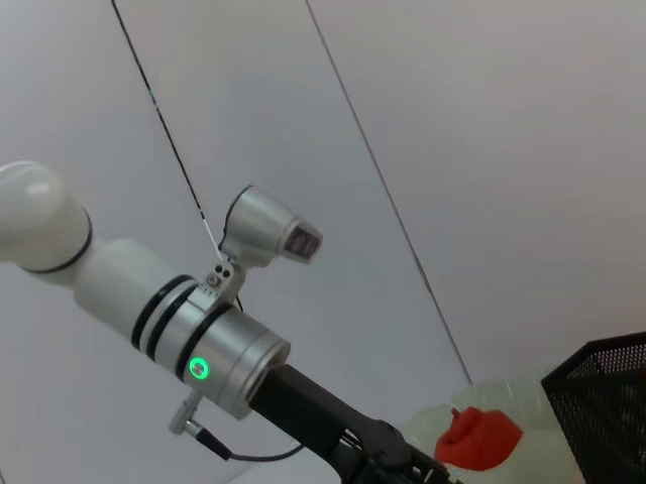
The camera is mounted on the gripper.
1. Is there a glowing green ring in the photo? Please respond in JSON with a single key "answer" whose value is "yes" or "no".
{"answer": "yes"}
2. How far does the point at x=479, y=435 lie from the point of view of this shot?
52.6 cm.
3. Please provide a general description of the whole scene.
A silver and white robotic arm with a black end section extends from the left towards the lower part of the view, against a plain, pale background crossed by thin dark lines. Near its end is a red object in front of a pale greenish surface, and a black mesh container stands at the right edge.
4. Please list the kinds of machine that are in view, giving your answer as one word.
Robot
5. Depth to the surface at x=583, y=33, please.
54.7 cm.
6. Estimate the camera's range to the surface at x=8, y=450.
82.2 cm.
7. distance camera the point at x=525, y=404
61.0 cm.
